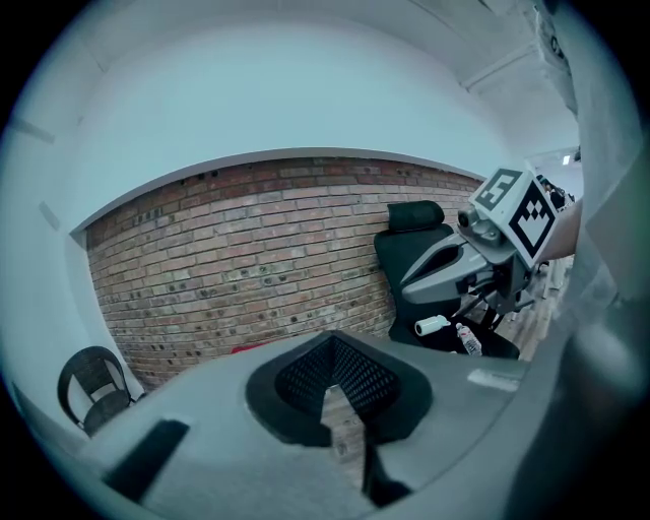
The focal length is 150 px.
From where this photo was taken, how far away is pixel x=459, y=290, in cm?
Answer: About 13.9 centimeters.
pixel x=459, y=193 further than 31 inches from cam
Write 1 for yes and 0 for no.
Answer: 1
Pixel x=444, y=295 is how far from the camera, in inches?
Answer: Pixel x=444, y=295 sits about 5.8 inches away.
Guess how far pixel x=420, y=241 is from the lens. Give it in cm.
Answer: The depth is 75.3 centimeters.
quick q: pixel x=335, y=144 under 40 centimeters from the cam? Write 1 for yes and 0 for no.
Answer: 0
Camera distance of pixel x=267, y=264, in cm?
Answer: About 73.2 centimeters from the camera.
